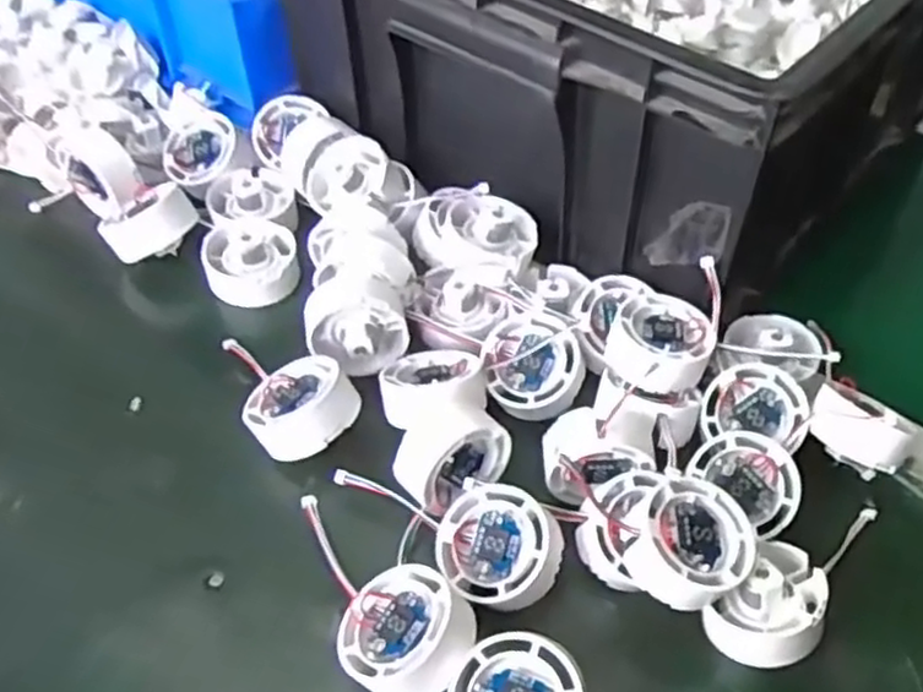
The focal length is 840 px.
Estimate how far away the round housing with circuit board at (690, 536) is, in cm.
37.2
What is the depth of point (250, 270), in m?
0.504
